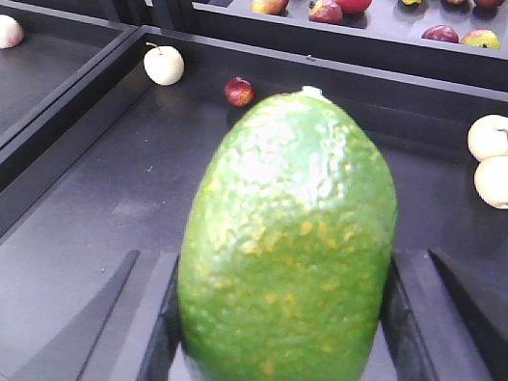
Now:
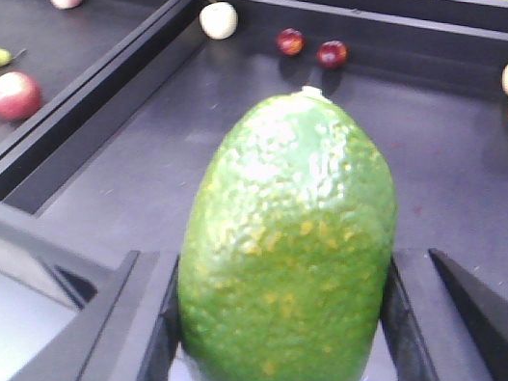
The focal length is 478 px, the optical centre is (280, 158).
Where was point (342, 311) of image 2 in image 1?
moved
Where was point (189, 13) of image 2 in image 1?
[132, 57]
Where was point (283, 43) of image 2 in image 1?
[232, 94]
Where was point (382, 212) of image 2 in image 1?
moved
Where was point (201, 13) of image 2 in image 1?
[145, 58]
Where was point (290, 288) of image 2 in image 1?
moved
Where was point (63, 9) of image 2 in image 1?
[1, 48]
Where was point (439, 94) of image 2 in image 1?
[398, 154]
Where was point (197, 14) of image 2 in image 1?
[141, 58]
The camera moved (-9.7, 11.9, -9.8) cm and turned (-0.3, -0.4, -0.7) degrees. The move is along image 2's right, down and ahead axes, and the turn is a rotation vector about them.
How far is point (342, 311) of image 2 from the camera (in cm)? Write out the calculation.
Same point in image 1: it moved, so can't triangulate
Estimated depth: about 11.6 cm
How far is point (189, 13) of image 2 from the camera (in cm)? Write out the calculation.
Same point in image 1: (132, 57)
Lens distortion: small
Without the rotation = (132, 57) rotated by (0.3, 0.4, 0.7) degrees = (137, 53)
Disparity in x = 137 - 189 = -52 px
Pixels from centre = 137 - 280 = -143 px
Depth = (focal length * move right - pixels from centre * move ahead) / disparity = (478 * (-9.7) - (-143) * (-9.8)) / (-52) = (-4636.6 - 1401.4) / (-52) = -6038 / (-52) = 116.1 cm
